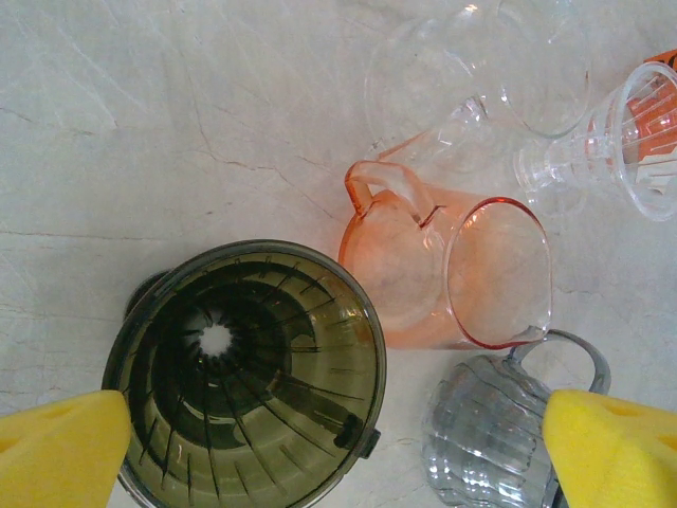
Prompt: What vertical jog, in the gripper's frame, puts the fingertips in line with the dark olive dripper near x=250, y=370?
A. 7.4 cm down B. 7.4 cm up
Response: A. 7.4 cm down

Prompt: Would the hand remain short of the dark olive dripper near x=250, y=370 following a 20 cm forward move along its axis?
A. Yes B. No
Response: B. No

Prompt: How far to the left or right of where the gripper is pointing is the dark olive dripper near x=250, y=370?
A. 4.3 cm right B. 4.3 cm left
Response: B. 4.3 cm left

